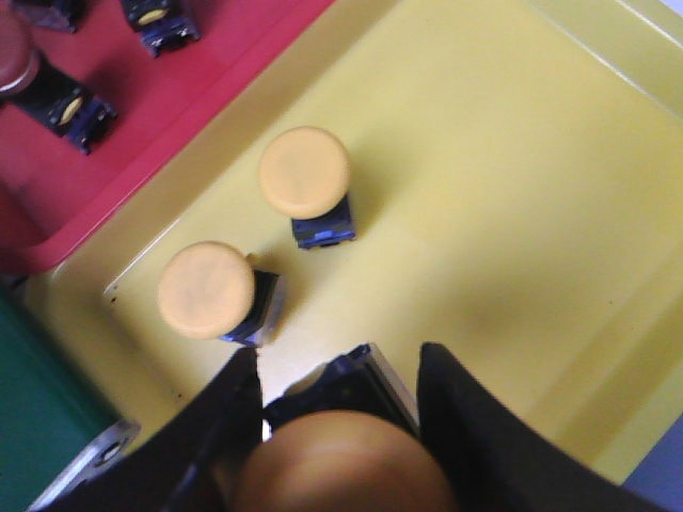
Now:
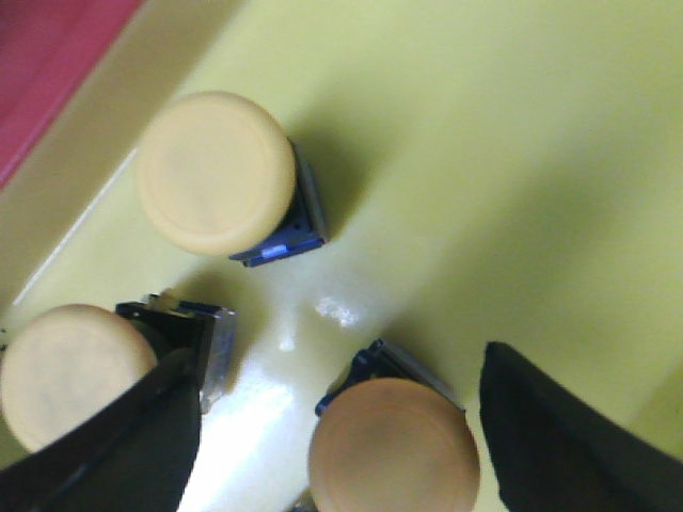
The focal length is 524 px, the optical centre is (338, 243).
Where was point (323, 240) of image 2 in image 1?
[354, 235]
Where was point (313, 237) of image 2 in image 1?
[349, 229]
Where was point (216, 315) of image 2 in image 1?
[278, 278]
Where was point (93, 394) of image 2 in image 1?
[218, 292]
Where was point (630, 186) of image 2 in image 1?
[564, 219]
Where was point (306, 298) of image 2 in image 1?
[334, 279]
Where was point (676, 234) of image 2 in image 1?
[594, 254]
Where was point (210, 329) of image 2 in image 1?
[273, 286]
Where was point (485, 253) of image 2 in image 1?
[464, 257]
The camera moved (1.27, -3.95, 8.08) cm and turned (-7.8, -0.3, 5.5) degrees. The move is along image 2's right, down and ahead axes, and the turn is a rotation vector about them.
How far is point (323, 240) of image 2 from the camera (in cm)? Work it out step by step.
In image 1: (354, 235)
Lens distortion: small
With the camera's turn undone = (354, 235) rotated by (7.8, 0.3, -5.5) degrees = (353, 161)
Shift in y = 161 - 240 = -79 px
Pixels from centre = 161 - 243 = -82 px
Depth = (focal length * move down - pixels from centre * move ahead) / shift = (524 * (-3.95) - (-82) * 8.08) / (-79) = (-2069.8 - (-662.56)) / (-79) = -1407.24 / (-79) = 17.8 cm
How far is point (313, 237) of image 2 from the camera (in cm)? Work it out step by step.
In image 1: (349, 229)
Lens distortion: small
With the camera's turn undone = (349, 229) rotated by (7.8, 0.3, -5.5) degrees = (347, 156)
Shift in y = 156 - 237 = -81 px
Pixels from centre = 156 - 243 = -87 px
Depth = (focal length * move down - pixels from centre * move ahead) / shift = (524 * (-3.95) - (-87) * 8.08) / (-81) = (-2069.8 - (-702.96)) / (-81) = -1366.84 / (-81) = 16.9 cm
